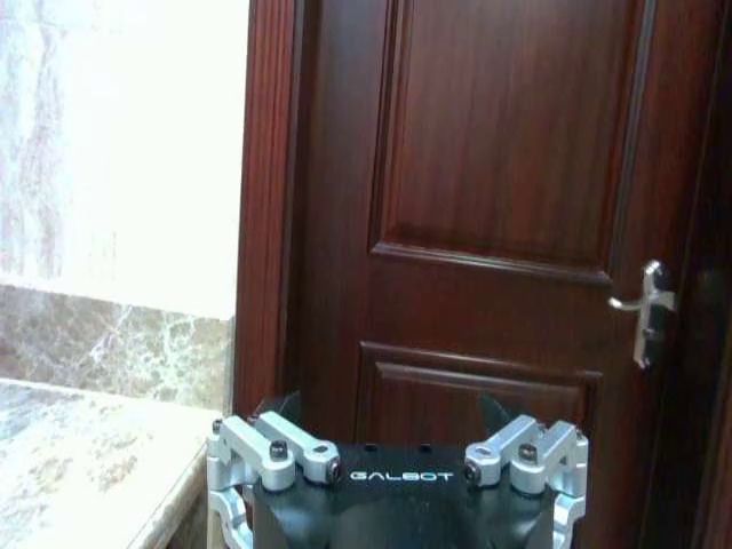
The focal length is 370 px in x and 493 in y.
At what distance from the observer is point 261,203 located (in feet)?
1.74

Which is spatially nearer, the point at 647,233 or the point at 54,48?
the point at 54,48

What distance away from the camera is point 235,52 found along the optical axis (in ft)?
1.77

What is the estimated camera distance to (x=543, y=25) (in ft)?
1.98

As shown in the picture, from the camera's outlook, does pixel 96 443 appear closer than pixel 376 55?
Yes

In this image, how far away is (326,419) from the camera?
26.39 inches

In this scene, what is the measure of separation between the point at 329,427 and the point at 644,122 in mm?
660

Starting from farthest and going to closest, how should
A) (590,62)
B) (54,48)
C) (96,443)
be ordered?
(590,62), (54,48), (96,443)

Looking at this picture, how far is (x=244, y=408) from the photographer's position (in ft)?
1.82

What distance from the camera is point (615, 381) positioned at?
0.65 metres

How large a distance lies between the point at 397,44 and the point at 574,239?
386 mm

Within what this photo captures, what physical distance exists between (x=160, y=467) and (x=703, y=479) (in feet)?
2.54

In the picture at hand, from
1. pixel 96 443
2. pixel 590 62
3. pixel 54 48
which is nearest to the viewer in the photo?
pixel 96 443

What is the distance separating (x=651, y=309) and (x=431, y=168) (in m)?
0.41

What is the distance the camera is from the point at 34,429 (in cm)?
47.8

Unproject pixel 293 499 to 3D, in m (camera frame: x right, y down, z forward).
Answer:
(-0.025, 0.054, 0.123)

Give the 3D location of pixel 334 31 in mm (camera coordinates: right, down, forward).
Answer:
(-54, -300, 600)

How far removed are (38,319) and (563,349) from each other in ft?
2.75

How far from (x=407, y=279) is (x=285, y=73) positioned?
30.8cm

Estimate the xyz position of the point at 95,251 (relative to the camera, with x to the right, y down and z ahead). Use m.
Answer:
(-0.411, -0.033, 0.563)

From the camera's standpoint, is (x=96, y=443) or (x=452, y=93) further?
(x=452, y=93)

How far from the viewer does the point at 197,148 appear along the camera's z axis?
55.0 centimetres

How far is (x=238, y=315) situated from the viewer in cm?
54.4
